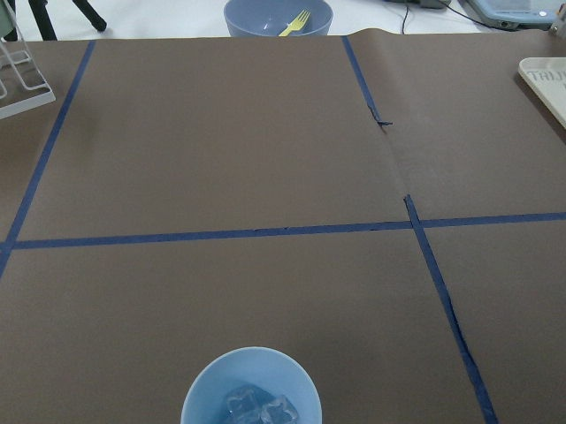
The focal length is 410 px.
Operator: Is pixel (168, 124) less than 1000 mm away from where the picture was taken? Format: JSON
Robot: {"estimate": true}
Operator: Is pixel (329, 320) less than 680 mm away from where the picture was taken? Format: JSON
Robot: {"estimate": true}
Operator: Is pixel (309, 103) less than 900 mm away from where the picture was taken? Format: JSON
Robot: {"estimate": true}
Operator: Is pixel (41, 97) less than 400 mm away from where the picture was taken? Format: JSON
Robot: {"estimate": false}
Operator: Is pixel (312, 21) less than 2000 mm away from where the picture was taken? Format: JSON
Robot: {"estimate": true}
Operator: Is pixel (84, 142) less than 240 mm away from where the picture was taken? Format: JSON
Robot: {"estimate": false}
